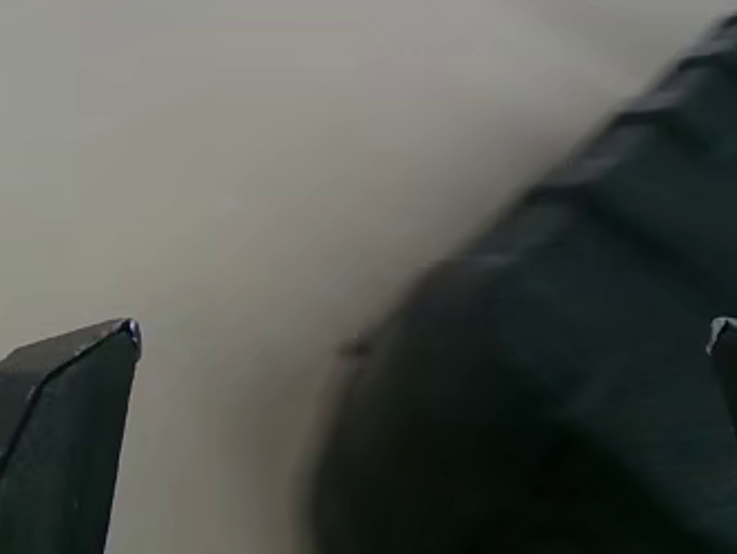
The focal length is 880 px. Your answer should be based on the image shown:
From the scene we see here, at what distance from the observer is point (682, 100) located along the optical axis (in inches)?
8.02

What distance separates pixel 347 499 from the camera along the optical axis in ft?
0.489

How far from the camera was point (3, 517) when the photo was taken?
0.065 m

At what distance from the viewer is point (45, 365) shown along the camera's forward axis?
0.256 feet

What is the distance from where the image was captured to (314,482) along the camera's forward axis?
15.3 centimetres

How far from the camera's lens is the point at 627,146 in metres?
0.181

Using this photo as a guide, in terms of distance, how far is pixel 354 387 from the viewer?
0.165 meters

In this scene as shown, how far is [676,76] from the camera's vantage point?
0.219 m
